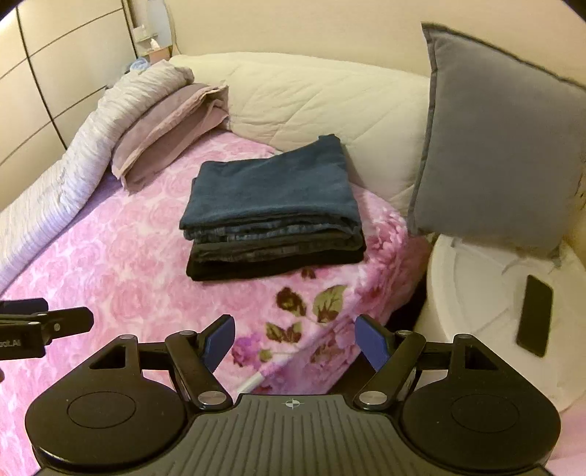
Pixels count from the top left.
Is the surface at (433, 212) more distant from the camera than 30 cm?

Yes.

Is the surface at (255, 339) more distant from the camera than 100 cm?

No.

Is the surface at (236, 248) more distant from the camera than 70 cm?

No.

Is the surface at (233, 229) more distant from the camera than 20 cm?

Yes.

